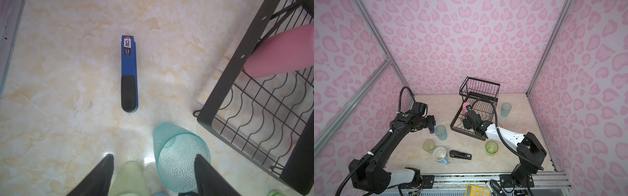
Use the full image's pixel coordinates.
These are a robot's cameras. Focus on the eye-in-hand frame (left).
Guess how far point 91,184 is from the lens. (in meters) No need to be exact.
Approximately 0.06 m.

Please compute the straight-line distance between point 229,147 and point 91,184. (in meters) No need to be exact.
Approximately 0.34 m.

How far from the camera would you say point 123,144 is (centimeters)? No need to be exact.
Approximately 25 cm.

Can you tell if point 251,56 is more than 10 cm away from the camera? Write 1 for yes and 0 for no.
1

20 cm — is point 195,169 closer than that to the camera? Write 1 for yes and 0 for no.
1

